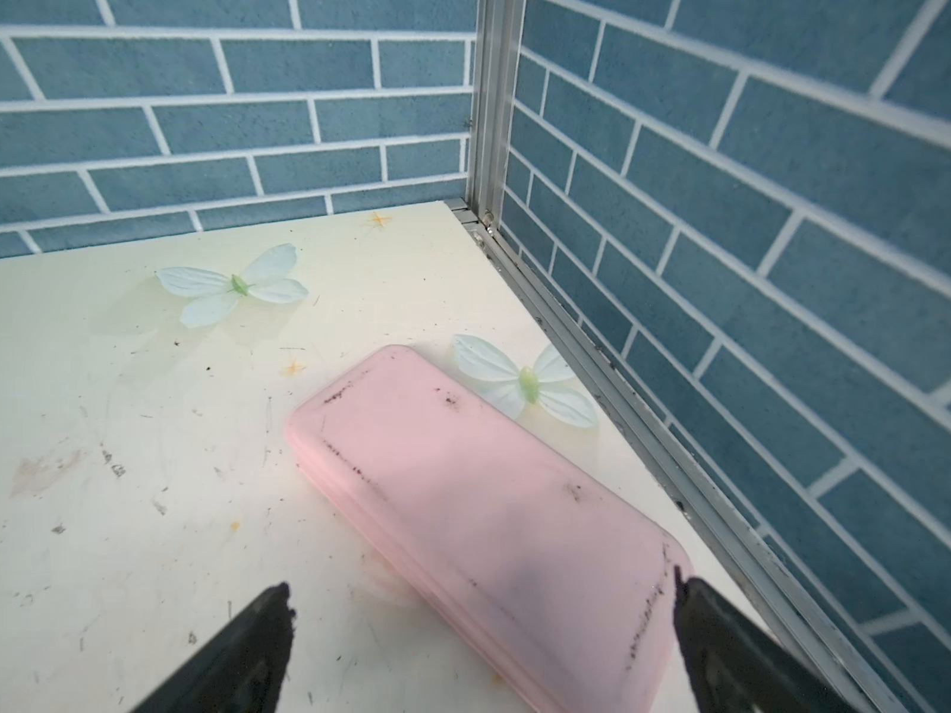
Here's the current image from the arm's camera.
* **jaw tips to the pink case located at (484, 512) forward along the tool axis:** 7.4 centimeters
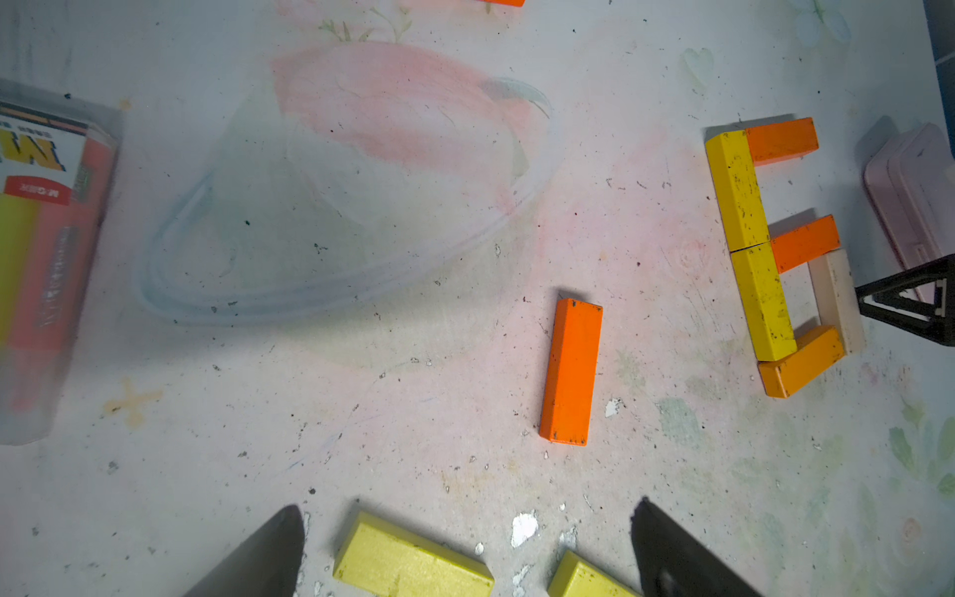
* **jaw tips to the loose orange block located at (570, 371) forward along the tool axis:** 11.9 centimeters
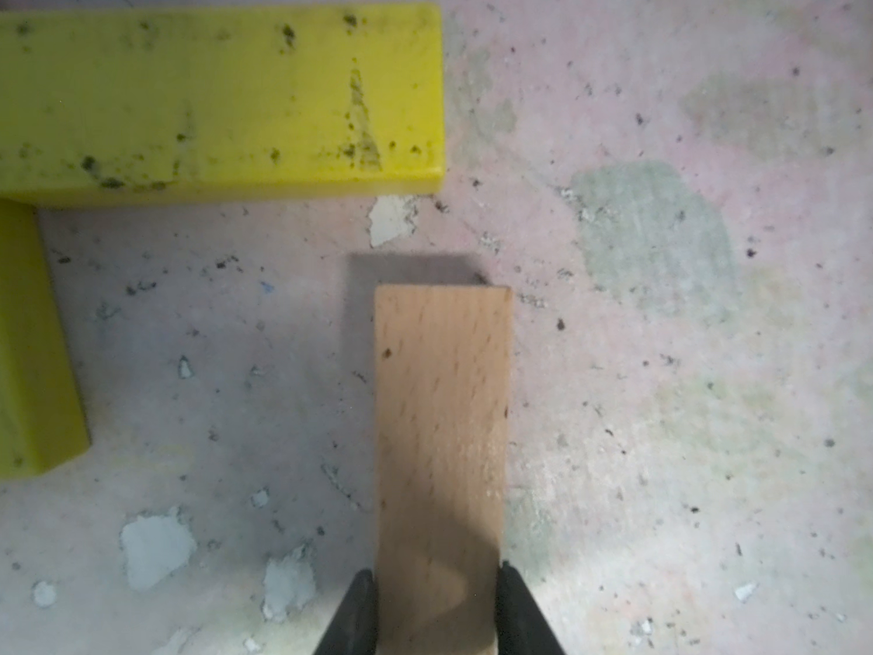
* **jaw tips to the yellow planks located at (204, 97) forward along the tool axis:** 2.5 centimeters
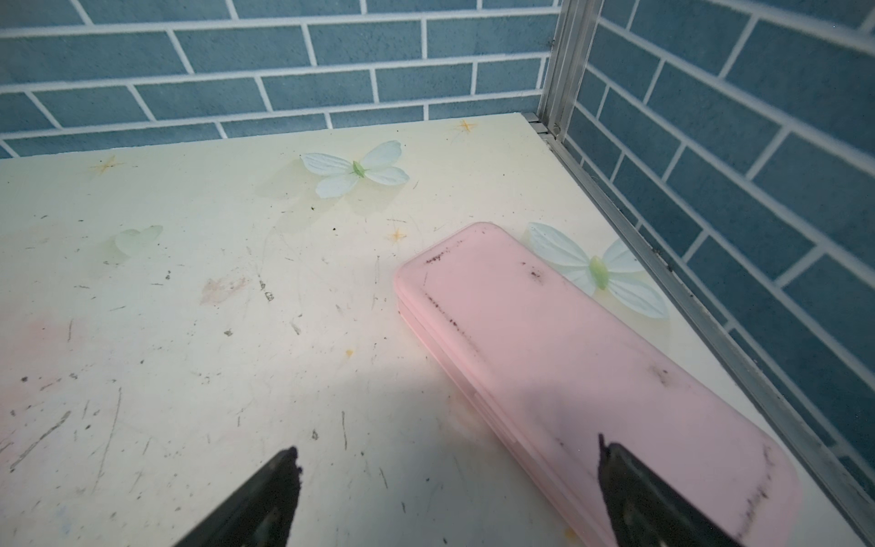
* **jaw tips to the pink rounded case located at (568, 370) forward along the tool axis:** 5.5 centimeters
